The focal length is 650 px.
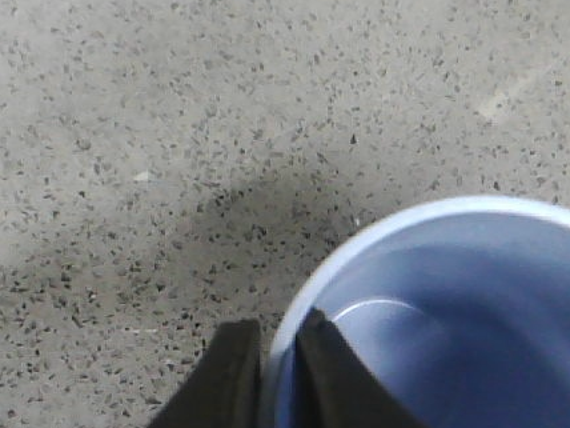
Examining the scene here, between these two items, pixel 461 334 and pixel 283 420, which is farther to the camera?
pixel 461 334

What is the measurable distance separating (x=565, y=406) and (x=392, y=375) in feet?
0.161

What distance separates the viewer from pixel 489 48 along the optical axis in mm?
240

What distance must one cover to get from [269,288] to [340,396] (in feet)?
0.412

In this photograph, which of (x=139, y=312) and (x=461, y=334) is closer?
(x=461, y=334)

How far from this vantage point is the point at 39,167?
0.210 metres

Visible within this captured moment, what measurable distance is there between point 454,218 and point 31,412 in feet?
0.475

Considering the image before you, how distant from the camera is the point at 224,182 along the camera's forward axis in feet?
0.717

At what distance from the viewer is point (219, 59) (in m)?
0.225

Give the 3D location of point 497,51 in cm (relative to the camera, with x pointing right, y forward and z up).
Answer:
(7.7, 24.1, 5.9)

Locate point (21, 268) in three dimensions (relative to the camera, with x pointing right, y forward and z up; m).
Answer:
(-0.083, 0.205, -0.017)

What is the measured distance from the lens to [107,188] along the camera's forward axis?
0.212 meters

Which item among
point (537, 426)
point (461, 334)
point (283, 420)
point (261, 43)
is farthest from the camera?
point (261, 43)

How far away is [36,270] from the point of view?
20.5cm

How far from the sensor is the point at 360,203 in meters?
0.224

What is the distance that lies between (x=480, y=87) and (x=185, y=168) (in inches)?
4.32

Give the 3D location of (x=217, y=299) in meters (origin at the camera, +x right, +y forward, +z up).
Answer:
(-0.022, 0.212, -0.028)

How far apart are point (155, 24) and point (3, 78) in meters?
0.053

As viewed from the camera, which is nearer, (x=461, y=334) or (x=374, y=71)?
(x=461, y=334)

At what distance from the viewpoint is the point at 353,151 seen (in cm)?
22.7

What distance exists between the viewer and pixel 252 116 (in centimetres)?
22.3

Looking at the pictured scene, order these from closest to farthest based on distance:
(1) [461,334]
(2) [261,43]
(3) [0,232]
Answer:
(1) [461,334]
(3) [0,232]
(2) [261,43]

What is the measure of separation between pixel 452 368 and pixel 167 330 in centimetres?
8.8
